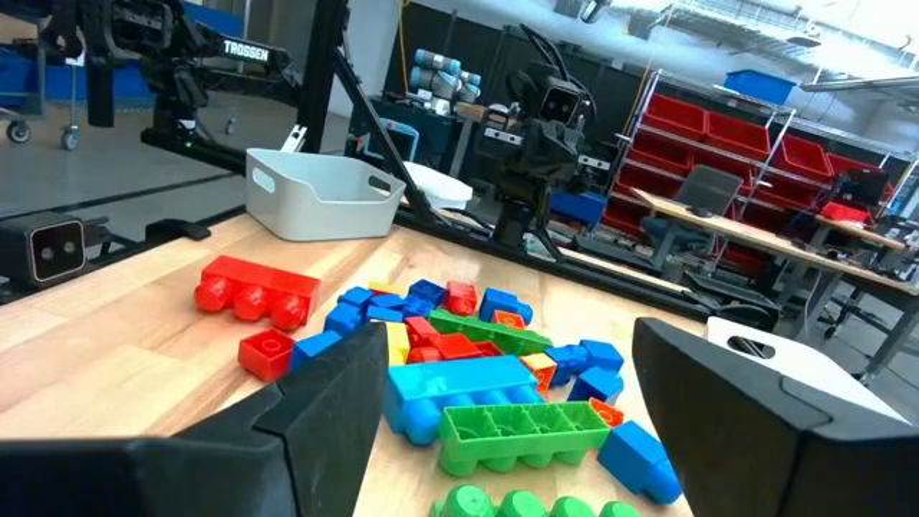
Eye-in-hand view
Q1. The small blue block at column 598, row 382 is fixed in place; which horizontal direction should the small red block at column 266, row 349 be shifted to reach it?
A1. right

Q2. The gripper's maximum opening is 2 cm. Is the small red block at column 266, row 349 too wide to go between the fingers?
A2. yep

